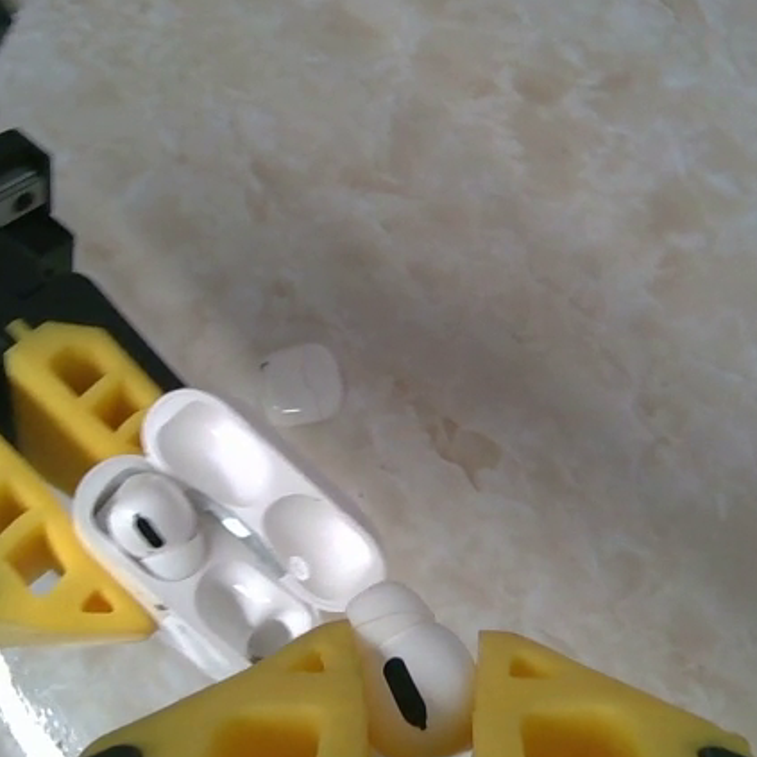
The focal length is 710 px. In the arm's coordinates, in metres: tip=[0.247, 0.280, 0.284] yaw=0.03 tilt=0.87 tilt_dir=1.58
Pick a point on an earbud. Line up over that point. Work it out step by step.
Earbud: at (416, 664)
Spot straight below the gripper: (423, 670)
Error right in the image ≈ -0.002 m
Error up in the image ≈ 0.000 m
Image right, in the arm's axes = (cos(yaw), sin(yaw)) = (cos(0.03), sin(0.03)) = (1.000, 0.030)
Image up, in the arm's axes = (-sin(yaw), cos(yaw)) = (-0.030, 1.000)
Move = error right * image right + error up * image up = -0.002 * (1.000, 0.030) + 0.000 * (-0.030, 1.000) = (-0.002, 0.000) m
Target = tip + move = (0.247, 0.280) + (-0.002, 0.000) = (0.245, 0.280) m
Distance to move = sqrt((-0.002)^2 + 0.000^2) = 0.002 m
Lined up to begin with (within 0.02 m)? 0.002 < 0.02, so yes
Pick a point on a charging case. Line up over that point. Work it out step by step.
Charging case: at (289, 553)
Spot straight below the gripper: (423, 670)
Error right in the image ≈ -0.027 m
Error up in the image ≈ 0.026 m
Image right, in the arm's axes = (cos(yaw), sin(yaw)) = (cos(0.03), sin(0.03)) = (1.000, 0.030)
Image up, in the arm's axes = (-sin(yaw), cos(yaw)) = (-0.030, 1.000)
Move = error right * image right + error up * image up = -0.027 * (1.000, 0.030) + 0.026 * (-0.030, 1.000) = (-0.028, 0.025) m
Target = tip + move = (0.247, 0.280) + (-0.028, 0.025) = (0.219, 0.305) m
Distance to move = sqrt((-0.028)^2 + 0.025^2) = 0.038 m
Lined up to begin with (within 0.02 m)? 0.038 >= 0.02, so no
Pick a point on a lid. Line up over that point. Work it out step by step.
Lid: at (194, 433)
Spot straight below the gripper: (423, 670)
Error right in the image ≈ -0.046 m
Error up in the image ≈ 0.047 m
Image right, in the arm's axes = (cos(yaw), sin(yaw)) = (cos(0.03), sin(0.03)) = (1.000, 0.030)
Image up, in the arm's axes = (-sin(yaw), cos(yaw)) = (-0.030, 1.000)
Move = error right * image right + error up * image up = -0.046 * (1.000, 0.030) + 0.047 * (-0.030, 1.000) = (-0.047, 0.046) m
Target = tip + move = (0.247, 0.280) + (-0.047, 0.046) = (0.200, 0.326) m
Distance to move = sqrt((-0.047)^2 + 0.046^2) = 0.066 m
Lined up to begin with (within 0.02 m)? 0.066 >= 0.02, so no
